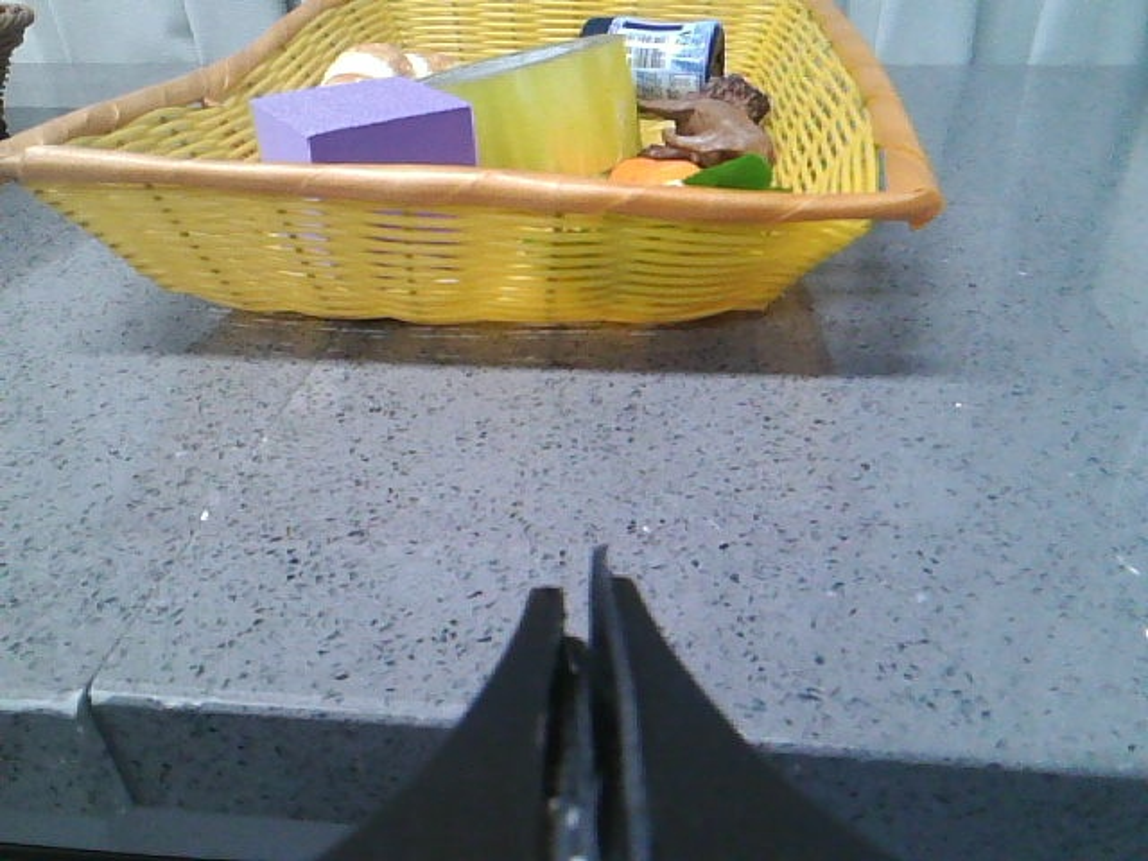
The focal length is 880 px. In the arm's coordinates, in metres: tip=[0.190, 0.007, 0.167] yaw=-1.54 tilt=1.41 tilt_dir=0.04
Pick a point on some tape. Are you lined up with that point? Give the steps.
Tape: at (547, 108)
Where the gripper would land if lowered straight down: below the picture
Offset right in the picture ≈ -0.013 m
Offset up in the picture ≈ 0.293 m
Picture right, in the arm's axes = (cos(yaw), sin(yaw)) = (cos(-1.54), sin(-1.54)) = (0.031, -1.000)
Picture up, in the arm's axes = (-sin(yaw), cos(yaw)) = (1.000, 0.031)
Move = offset right * picture right + offset up * picture up = -0.013 * (0.031, -1.000) + 0.293 * (1.000, 0.031) = (0.293, 0.022) m
New position = tip + move = (0.190, 0.007) + (0.293, 0.022) = (0.483, 0.029) m
Length of the move = sqrt(0.293^2 + 0.022^2) = 0.294 m
Lined up (within 0.02 m)? 0.294 >= 0.02, so no
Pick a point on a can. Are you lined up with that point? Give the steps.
Can: at (664, 51)
Where the gripper would land if lowered straight down: below the picture
Offset right in the picture ≈ 0.048 m
Offset up in the picture ≈ 0.441 m
Picture right, in the arm's axes = (cos(yaw), sin(yaw)) = (cos(-1.54), sin(-1.54)) = (0.031, -1.000)
Picture up, in the arm's axes = (-sin(yaw), cos(yaw)) = (1.000, 0.031)
Move = offset right * picture right + offset up * picture up = 0.048 * (0.031, -1.000) + 0.441 * (1.000, 0.031) = (0.442, -0.034) m
New position = tip + move = (0.190, 0.007) + (0.442, -0.034) = (0.632, -0.027) m
Length of the move = sqrt(0.442^2 + (-0.034)^2) = 0.443 m
Lined up (within 0.02 m)? 0.443 >= 0.02, so no
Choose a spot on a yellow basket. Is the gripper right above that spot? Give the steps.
Yellow basket: at (469, 252)
Where the gripper would land if lowered straight down: below the picture
Offset right in the picture ≈ -0.035 m
Offset up in the picture ≈ 0.180 m
Picture right, in the arm's axes = (cos(yaw), sin(yaw)) = (cos(-1.54), sin(-1.54)) = (0.031, -1.000)
Picture up, in the arm's axes = (-sin(yaw), cos(yaw)) = (1.000, 0.031)
Move = offset right * picture right + offset up * picture up = -0.035 * (0.031, -1.000) + 0.180 * (1.000, 0.031) = (0.179, 0.041) m
New position = tip + move = (0.190, 0.007) + (0.179, 0.041) = (0.369, 0.048) m
Length of the move = sqrt(0.179^2 + 0.041^2) = 0.184 m
Lined up (within 0.02 m)? 0.184 >= 0.02, so no
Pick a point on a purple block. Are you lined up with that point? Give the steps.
Purple block: at (361, 126)
Where the gripper would land if lowered straight down: below the picture
Offset right in the picture ≈ -0.071 m
Offset up in the picture ≈ 0.214 m
Picture right, in the arm's axes = (cos(yaw), sin(yaw)) = (cos(-1.54), sin(-1.54)) = (0.031, -1.000)
Picture up, in the arm's axes = (-sin(yaw), cos(yaw)) = (1.000, 0.031)
Move = offset right * picture right + offset up * picture up = -0.071 * (0.031, -1.000) + 0.214 * (1.000, 0.031) = (0.212, 0.078) m
New position = tip + move = (0.190, 0.007) + (0.212, 0.078) = (0.402, 0.085) m
Length of the move = sqrt(0.212^2 + 0.078^2) = 0.226 m
Lined up (within 0.02 m)? 0.226 >= 0.02, so no
